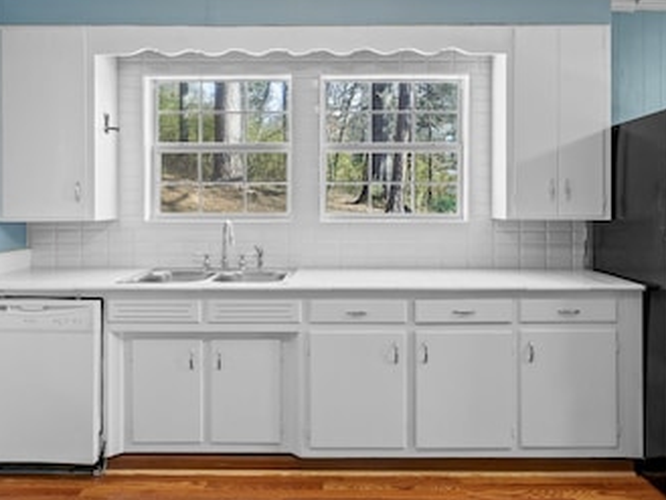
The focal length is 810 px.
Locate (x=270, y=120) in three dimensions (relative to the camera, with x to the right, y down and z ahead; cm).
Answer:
(-36, -74, 453)

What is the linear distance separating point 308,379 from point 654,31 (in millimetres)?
2812

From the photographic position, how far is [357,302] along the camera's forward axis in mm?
3814

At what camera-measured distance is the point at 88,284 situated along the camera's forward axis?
371 cm

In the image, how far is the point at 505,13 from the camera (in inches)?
165

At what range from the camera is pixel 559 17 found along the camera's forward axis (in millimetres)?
4212

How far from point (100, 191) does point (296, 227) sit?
1.09 m

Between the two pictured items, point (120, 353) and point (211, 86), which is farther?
point (211, 86)

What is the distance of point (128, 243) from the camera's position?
4.43 metres

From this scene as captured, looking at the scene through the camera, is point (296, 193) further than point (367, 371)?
Yes

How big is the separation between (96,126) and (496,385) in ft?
7.74

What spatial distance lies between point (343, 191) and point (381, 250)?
1.30ft

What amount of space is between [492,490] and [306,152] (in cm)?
200

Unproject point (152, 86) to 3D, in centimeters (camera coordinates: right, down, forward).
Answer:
(-102, -93, 446)

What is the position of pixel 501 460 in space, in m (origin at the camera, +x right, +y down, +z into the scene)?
(0.80, 1.00, 3.98)

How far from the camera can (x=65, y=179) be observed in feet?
13.3

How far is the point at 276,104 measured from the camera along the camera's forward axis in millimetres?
4508

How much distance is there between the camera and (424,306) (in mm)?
3822

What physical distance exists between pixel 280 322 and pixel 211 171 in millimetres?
1170

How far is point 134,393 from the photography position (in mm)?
3817

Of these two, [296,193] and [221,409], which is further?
[296,193]
